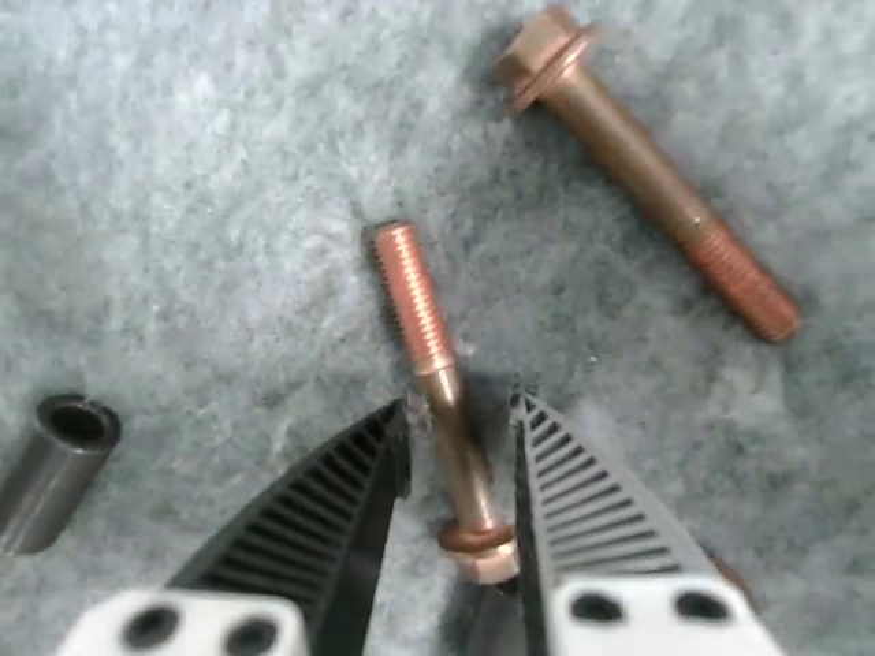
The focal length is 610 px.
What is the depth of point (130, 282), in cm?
14.1
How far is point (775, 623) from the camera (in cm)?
13.7
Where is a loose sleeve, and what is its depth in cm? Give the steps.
Pixel: (56, 466)
Edge pixels: (12, 554), (89, 400)
Apparent span = sqrt((89 - 12)^2 + (554 - 400)^2) = 172 px
Actual span: about 3.9 cm
Distance = focal length * actual span / apparent span = 610 * 3.9 / 172 = 13.8 cm
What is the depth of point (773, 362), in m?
0.13
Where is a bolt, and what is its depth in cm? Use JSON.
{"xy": [425, 328], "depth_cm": 12.6}
